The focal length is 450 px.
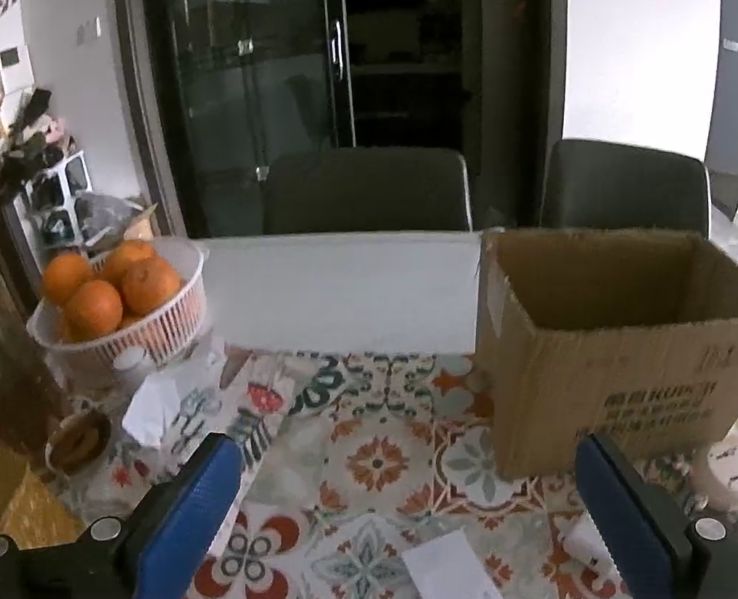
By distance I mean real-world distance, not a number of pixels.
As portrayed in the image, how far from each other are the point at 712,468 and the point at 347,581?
299 millimetres

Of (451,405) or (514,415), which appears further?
(451,405)

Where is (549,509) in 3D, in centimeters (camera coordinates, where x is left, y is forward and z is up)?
(-14.0, 30.3, -16.6)

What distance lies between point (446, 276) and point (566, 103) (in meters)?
1.069

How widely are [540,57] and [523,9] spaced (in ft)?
0.751

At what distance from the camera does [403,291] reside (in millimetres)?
578

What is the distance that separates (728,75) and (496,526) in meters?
3.939

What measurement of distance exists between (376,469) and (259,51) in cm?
155.1

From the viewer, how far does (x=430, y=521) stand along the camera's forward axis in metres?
0.310

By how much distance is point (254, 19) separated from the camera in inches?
53.17

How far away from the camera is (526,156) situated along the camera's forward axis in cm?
161.5

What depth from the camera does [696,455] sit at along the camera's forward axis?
0.282 meters

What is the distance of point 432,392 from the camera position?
0.425 m

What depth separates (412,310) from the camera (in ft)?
1.778

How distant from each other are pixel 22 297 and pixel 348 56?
1767 millimetres

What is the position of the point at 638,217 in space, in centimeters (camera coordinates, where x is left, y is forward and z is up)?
(-55.3, 79.0, 17.6)

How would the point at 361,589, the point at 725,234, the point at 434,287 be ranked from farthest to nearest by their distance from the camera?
1. the point at 725,234
2. the point at 434,287
3. the point at 361,589

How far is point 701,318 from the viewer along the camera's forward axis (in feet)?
1.170

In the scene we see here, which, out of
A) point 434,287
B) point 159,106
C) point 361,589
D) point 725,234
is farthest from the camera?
point 725,234

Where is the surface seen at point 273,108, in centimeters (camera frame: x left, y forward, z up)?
(36.8, 154.0, 71.4)

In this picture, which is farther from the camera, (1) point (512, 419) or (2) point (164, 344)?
(2) point (164, 344)

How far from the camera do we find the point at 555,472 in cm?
32.2

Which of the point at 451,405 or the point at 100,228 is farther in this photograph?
the point at 100,228
